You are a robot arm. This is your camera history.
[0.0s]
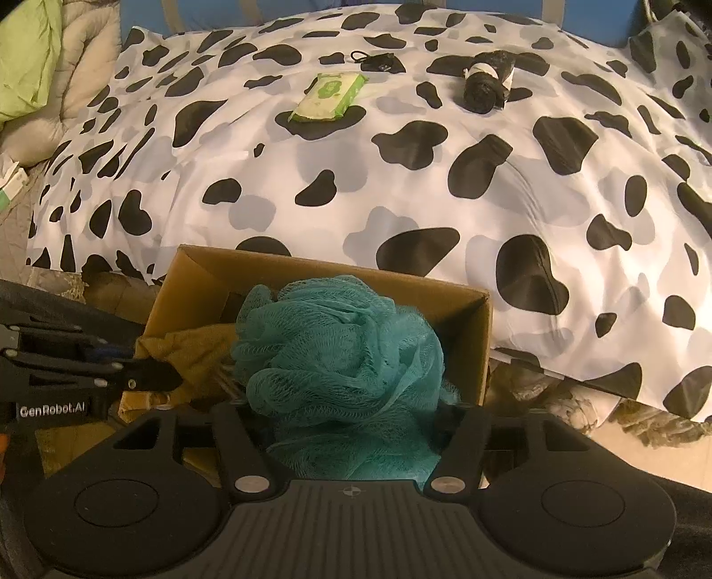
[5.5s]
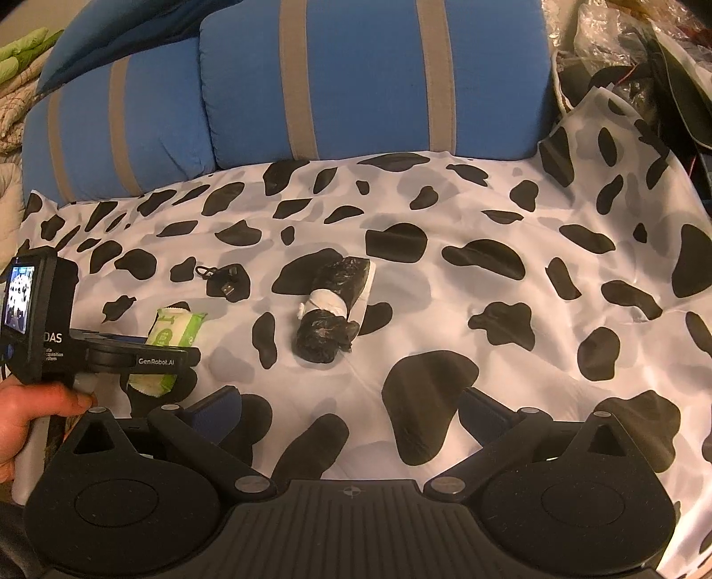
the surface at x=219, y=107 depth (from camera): 47.0 centimetres
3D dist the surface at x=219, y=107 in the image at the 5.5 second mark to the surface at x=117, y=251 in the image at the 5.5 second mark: 29.7 centimetres
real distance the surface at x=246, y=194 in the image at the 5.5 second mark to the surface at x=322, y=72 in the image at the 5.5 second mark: 22.7 centimetres
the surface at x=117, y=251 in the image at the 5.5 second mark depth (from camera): 42.1 centimetres
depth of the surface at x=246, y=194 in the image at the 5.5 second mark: 48.9 centimetres
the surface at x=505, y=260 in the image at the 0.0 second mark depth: 23.8 centimetres
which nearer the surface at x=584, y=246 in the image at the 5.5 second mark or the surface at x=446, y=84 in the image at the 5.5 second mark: the surface at x=584, y=246 in the image at the 5.5 second mark
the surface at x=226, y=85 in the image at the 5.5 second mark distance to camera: 44.1 centimetres
